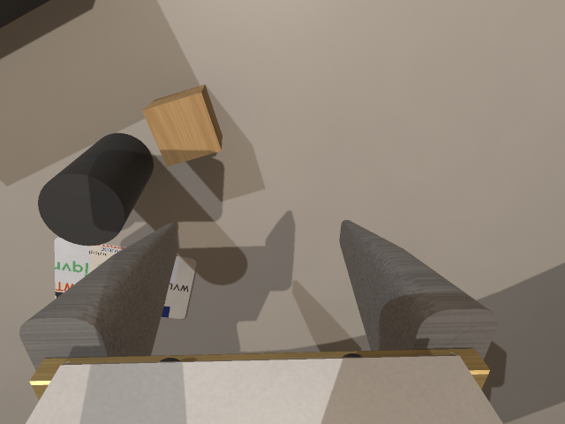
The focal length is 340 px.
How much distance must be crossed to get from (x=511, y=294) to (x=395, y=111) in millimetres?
186

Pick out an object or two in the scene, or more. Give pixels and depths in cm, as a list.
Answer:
- cube (184, 125): 15.0 cm
- cylinder (97, 191): 12.6 cm

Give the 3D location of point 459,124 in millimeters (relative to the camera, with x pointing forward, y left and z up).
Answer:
(200, -101, 50)

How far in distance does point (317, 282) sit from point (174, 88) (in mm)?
156

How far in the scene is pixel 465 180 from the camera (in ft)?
0.716

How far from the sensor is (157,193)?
0.630 feet

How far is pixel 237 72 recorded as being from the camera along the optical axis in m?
0.169

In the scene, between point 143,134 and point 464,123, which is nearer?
point 143,134

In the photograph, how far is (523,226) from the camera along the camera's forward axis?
243mm

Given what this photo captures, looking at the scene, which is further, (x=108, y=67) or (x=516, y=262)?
(x=516, y=262)

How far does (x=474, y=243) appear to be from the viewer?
244 mm

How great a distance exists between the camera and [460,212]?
22.9 cm

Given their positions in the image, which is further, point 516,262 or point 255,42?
point 516,262

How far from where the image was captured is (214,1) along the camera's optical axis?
15.3 centimetres

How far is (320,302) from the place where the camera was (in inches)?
9.83

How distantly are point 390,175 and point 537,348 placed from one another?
236mm

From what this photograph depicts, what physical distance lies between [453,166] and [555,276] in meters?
0.142

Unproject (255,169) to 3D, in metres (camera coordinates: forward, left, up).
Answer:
(0.194, 0.016, 0.025)
